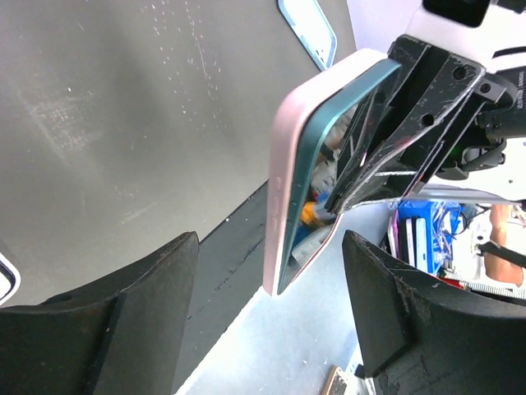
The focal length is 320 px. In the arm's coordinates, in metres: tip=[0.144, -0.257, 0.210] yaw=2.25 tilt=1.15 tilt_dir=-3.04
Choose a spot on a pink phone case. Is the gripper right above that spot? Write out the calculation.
Pink phone case: pixel (298, 106)
Spot straight below the gripper: (269, 239)
Gap right in the image ≈ -0.023 m, ignoring height (the point only appears right of the landing spot because of the viewpoint)
Gap up in the image ≈ 0.051 m
Image right, in the arm's axes = (cos(yaw), sin(yaw)) = (cos(2.25), sin(2.25)) = (-0.628, 0.778)
Image up, in the arm's axes = (-sin(yaw), cos(yaw)) = (-0.778, -0.628)
Move = gap right × image right + gap up × image up = -0.023 × (-0.628, 0.778) + 0.051 × (-0.778, -0.628) = (-0.025, -0.050) m
New position = tip + move = (0.144, -0.257) + (-0.025, -0.050) = (0.119, -0.307) m
Length of the move = √((-0.025)² + (-0.050)²) = 0.056 m
Lined up (within 0.02 m)? 0.056 ≥ 0.02, so no
